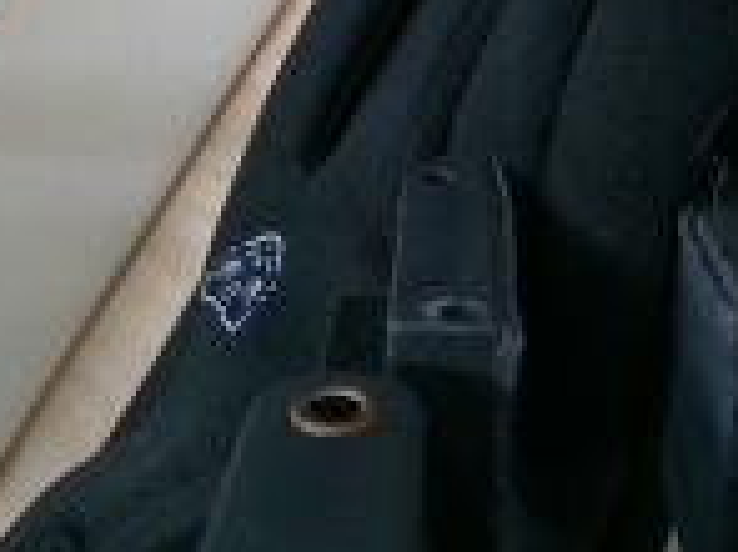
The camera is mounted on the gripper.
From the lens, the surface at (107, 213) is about 37 centimeters away.
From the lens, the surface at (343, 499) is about 6 centimeters away.
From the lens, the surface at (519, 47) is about 9 centimeters away.
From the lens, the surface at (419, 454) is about 7 centimeters away.
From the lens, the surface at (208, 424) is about 14 centimeters away.
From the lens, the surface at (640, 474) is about 10 centimeters away.
